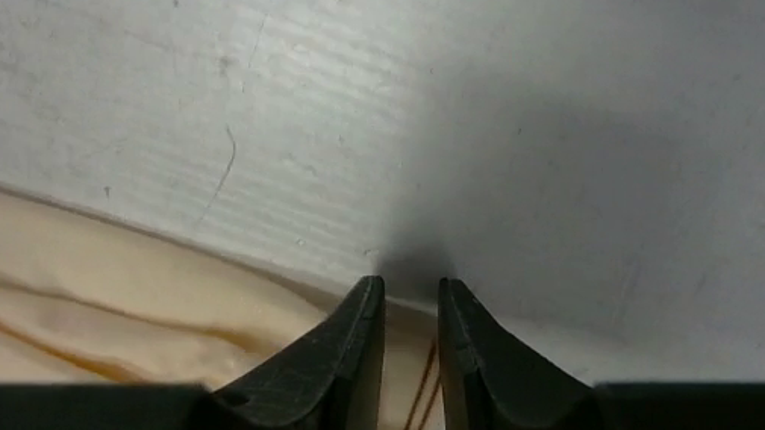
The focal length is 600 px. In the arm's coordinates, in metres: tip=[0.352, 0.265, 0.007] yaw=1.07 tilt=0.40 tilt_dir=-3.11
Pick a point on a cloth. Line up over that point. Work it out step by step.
Cloth: pixel (49, 294)
Spot straight below the gripper: (400, 278)
Gap right in the image ~ -0.106 m
Gap up in the image ~ -0.021 m
Image right, in the arm's axes = (cos(yaw), sin(yaw)) = (cos(1.07), sin(1.07)) = (0.480, 0.877)
Image up, in the arm's axes = (-sin(yaw), cos(yaw)) = (-0.877, 0.480)
Move = gap right * image right + gap up * image up = -0.106 * (0.480, 0.877) + (-0.021) * (-0.877, 0.480) = (-0.032, -0.103) m
Target = tip + move = (0.352, 0.265) + (-0.032, -0.103) = (0.320, 0.162) m
Length of the move = sqrt((-0.032)**2 + (-0.103)**2) = 0.108 m
Lined up before the move (within 0.02 m)? 0.108 >= 0.02, so no
